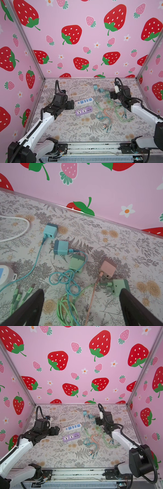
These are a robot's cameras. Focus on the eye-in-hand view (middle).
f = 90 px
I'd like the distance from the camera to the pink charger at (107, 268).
I'd estimate 28.4cm.
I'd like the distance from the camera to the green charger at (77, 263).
I'd estimate 27.8cm.
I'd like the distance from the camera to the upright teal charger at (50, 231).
I'd estimate 32.4cm.
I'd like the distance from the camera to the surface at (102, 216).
I'd estimate 45.3cm.
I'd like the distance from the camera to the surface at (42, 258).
I'd estimate 29.9cm.
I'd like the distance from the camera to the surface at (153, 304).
I'd estimate 27.2cm.
